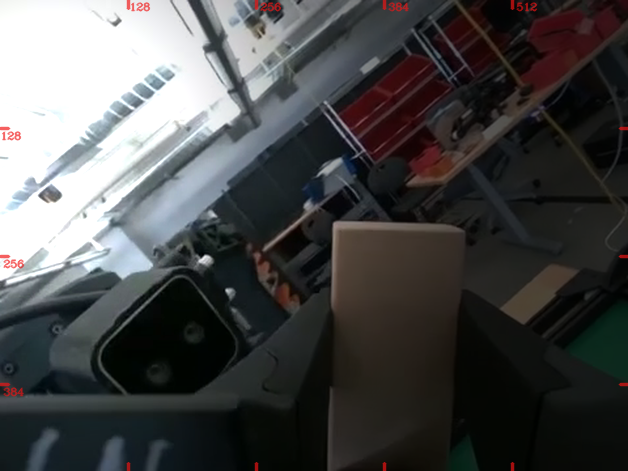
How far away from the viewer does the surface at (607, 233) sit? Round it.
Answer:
Around 7 ft
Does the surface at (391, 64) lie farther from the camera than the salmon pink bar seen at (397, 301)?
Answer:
Yes
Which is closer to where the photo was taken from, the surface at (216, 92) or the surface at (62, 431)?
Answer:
The surface at (62, 431)
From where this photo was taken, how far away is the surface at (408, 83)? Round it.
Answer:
Around 13 ft
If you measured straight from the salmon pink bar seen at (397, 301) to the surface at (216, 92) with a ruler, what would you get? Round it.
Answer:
Around 15 ft
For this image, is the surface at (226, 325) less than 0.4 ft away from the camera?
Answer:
No
